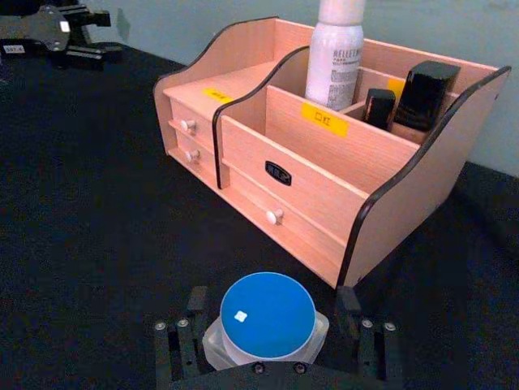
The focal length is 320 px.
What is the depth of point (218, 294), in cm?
25.1
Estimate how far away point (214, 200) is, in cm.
34.0
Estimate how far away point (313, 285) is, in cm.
25.8
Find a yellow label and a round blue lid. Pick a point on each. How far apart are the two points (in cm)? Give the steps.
Yellow label: pixel (336, 125), depth ≈ 26.6 cm
Round blue lid: pixel (268, 312), depth ≈ 17.1 cm
Gap across the image ≈ 13.5 cm
Depth gap = 26.6 - 17.1 = 9.5 cm
Straight-line distance = √(gap across the image² + depth gap²) = √(13.5² + 9.5²) = 16.5 cm
